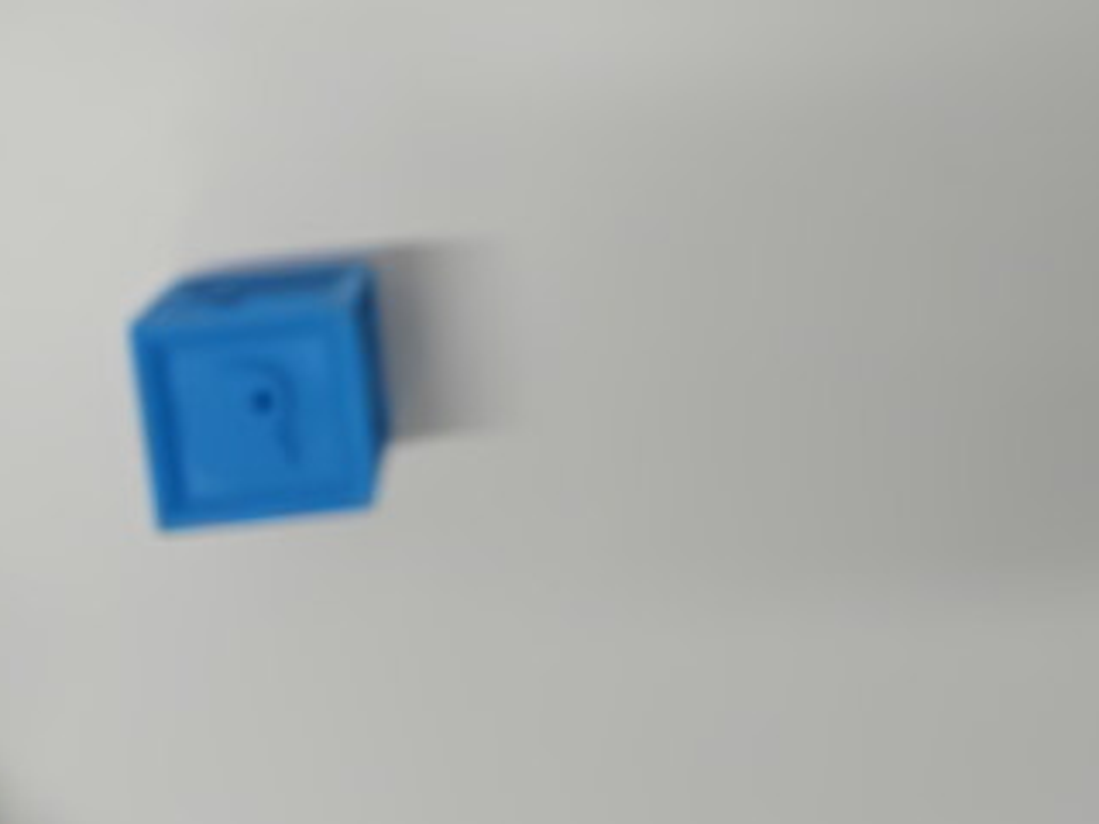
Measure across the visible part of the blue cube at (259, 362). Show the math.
True span ≈ 6.5 cm
Endpoints: (250, 269), (276, 515)
Span in the image = √((276 - 250)² + (515 - 269)²) = 247 px
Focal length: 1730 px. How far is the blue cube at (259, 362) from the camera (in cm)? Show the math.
Distance from the camera = focal length × true span / span in the image = 1730 × 6.5 / 247 = 45.5 cm
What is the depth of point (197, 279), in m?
0.460
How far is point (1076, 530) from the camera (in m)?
0.490
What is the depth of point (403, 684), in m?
0.486
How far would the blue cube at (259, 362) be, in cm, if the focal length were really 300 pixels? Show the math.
Distance from the camera = focal length × true span / span in the image = 300 × 6.5 / 247 = 7.9 cm
